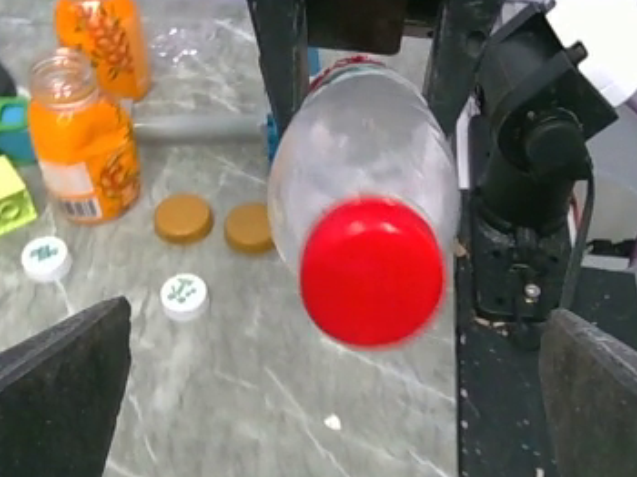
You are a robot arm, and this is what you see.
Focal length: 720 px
[request] Which direction, left or right, would you tug the brown disc @ <181, 215> to get it farther from the middle of the image?
[reply] Left
[request] To guide a person at the camera from the white cap @ <181, 294> to the red cap @ <372, 261>, do I say go left or right?
[reply] Right
[request] Tapping the white cap @ <181, 294> on its left side as the camera sees it: will that move the white cap @ <181, 294> away from the red cap @ <372, 261>?
[reply] No
[request] Would a stick that only spans the distance from the camera to the white cap @ <181, 294> be long enough to touch the red cap @ <372, 261> from the camera?
[reply] Yes
[request] Suppose the brown disc @ <181, 215> moved straight down the image without any sideways drift. Would it end up in the left half of the frame?
[reply] Yes
[request] Would the white cap @ <181, 294> need a longer hook than the red cap @ <372, 261> to pull it in to the camera?
[reply] Yes
